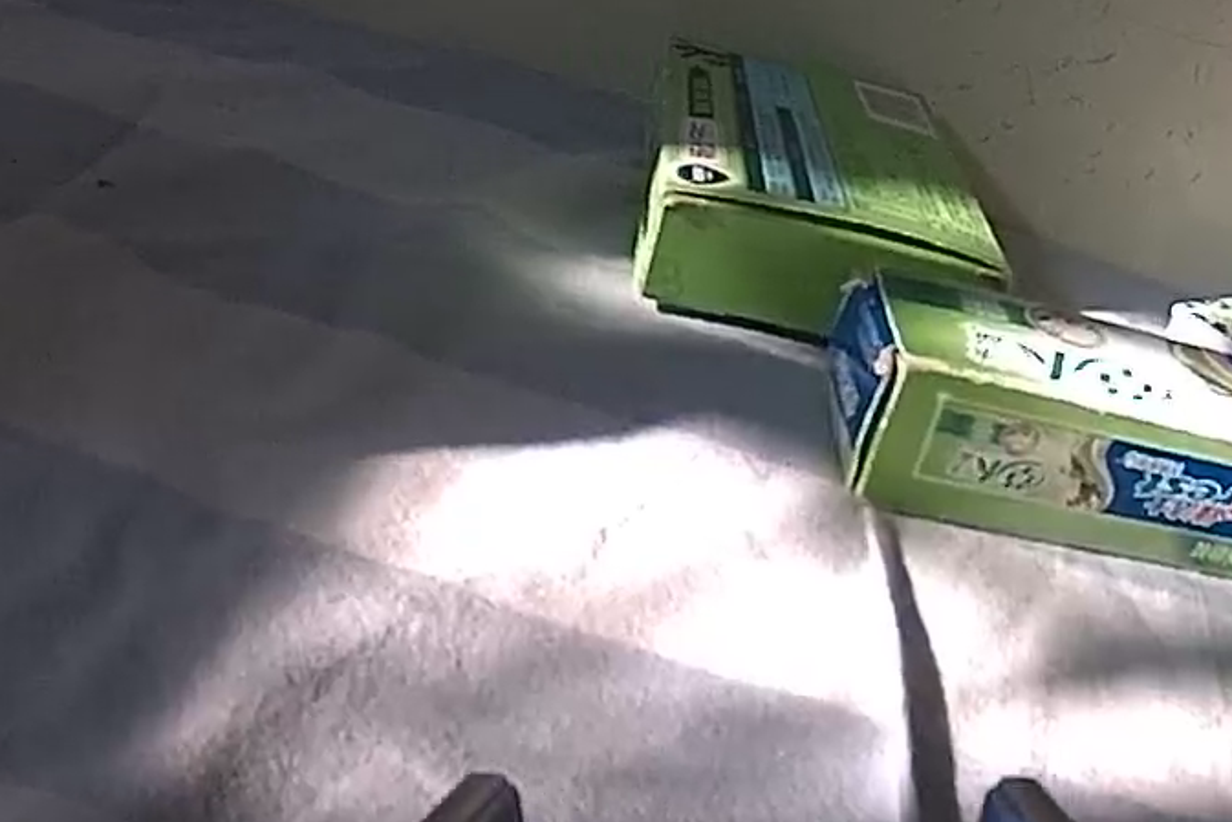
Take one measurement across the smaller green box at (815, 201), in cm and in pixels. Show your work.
Actual span: about 7.7 cm
Endpoints: (652, 170), (994, 236)
Apparent span = sqrt((994 - 652)^2 + (236 - 170)^2) = 348 px
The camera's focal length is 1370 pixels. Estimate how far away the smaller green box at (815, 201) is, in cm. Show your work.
Distance = focal length * actual span / apparent span = 1370 * 7.7 / 348 = 30.3 cm
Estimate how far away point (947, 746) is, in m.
0.20
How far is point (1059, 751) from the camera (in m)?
0.21
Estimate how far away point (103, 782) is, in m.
0.15
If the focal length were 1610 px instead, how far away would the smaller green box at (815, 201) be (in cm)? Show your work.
Distance = focal length * actual span / apparent span = 1610 * 7.7 / 348 = 35.6 cm
